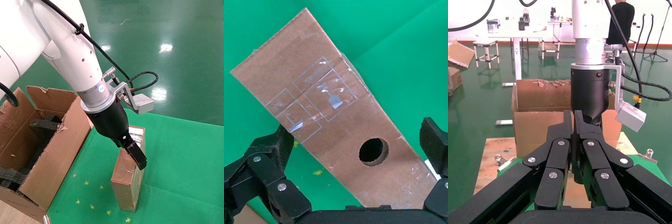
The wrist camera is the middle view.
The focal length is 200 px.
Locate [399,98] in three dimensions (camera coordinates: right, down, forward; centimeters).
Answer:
(12.3, -2.6, 38.6)

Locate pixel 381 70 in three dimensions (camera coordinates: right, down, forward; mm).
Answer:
(83, -74, 366)

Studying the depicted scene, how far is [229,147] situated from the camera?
36.5 cm

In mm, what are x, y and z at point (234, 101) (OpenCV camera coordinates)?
(-169, -18, 345)

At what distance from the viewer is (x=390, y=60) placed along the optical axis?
36.1 cm

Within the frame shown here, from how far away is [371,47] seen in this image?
1.150 feet

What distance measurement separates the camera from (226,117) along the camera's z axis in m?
0.351

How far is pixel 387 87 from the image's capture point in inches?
14.84

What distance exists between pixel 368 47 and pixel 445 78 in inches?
6.57

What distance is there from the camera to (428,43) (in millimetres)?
359

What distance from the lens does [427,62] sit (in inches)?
14.52

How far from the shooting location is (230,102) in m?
0.345

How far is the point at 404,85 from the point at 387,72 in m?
0.041

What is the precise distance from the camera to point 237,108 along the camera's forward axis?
0.349m
